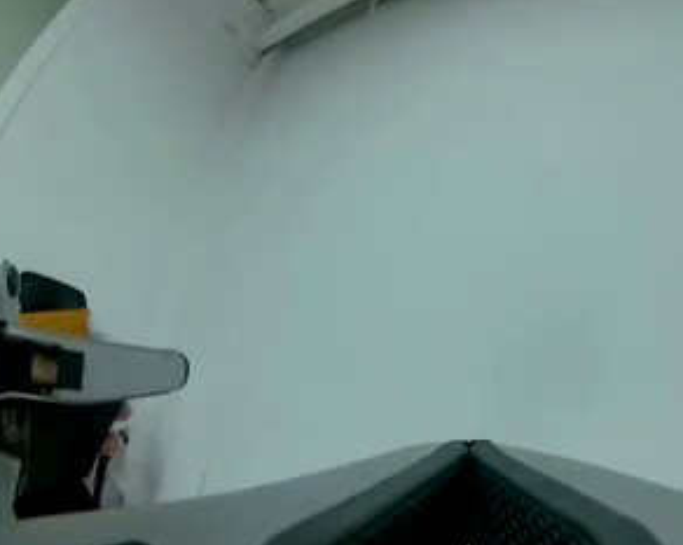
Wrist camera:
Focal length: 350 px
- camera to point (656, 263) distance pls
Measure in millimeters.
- 454 mm
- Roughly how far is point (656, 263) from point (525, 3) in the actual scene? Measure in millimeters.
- 1021 mm
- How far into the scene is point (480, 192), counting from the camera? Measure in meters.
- 0.765 m
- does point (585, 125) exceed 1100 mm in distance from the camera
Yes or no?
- no
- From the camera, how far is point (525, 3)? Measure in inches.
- 35.9 in
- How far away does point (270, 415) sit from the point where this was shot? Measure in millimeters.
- 983 mm
